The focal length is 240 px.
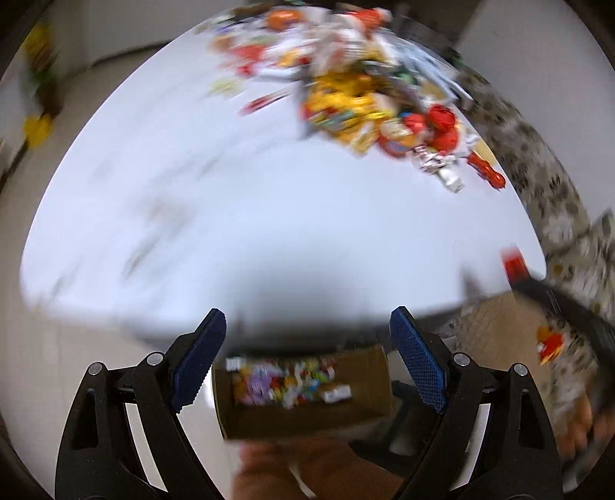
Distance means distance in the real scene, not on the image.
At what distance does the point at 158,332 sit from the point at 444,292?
0.24 meters

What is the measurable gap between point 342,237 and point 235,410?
2.267 feet

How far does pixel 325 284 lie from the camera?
170 millimetres

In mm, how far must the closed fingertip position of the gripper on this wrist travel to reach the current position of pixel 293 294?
33

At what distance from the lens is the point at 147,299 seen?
0.13 meters

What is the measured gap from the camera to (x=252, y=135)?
0.723 feet

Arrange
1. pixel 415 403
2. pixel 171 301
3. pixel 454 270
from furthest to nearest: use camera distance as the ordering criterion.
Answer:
pixel 415 403 > pixel 454 270 > pixel 171 301

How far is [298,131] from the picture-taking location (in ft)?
0.79

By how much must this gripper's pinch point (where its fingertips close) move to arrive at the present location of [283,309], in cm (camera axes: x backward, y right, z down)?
(-2.5, -1.8, 0.5)

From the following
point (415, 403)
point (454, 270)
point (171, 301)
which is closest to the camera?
point (171, 301)

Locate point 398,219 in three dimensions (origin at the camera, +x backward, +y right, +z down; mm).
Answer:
(-217, 86, -29)

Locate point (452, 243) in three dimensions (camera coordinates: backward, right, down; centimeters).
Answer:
(-22.6, 15.7, -0.8)

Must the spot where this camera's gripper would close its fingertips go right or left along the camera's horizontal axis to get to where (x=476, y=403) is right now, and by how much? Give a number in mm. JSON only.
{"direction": "right", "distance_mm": 48}

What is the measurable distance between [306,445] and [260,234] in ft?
2.43

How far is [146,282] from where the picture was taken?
13.6cm

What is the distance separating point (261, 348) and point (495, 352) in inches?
34.87

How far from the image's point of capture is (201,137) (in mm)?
204

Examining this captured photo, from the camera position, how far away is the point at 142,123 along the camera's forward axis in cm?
19.7

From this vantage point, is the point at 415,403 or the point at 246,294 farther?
the point at 415,403

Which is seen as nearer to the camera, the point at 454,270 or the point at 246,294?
the point at 246,294

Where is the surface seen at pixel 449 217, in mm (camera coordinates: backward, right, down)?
(-242, 163, -38)

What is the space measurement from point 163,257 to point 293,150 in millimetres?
157

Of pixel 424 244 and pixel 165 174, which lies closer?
pixel 165 174

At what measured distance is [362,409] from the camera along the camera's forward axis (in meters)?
0.54

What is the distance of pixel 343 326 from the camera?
160mm

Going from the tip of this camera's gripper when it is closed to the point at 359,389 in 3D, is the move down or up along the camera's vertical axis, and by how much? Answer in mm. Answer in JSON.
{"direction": "down", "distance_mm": 377}

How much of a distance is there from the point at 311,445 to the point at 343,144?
2.594 feet
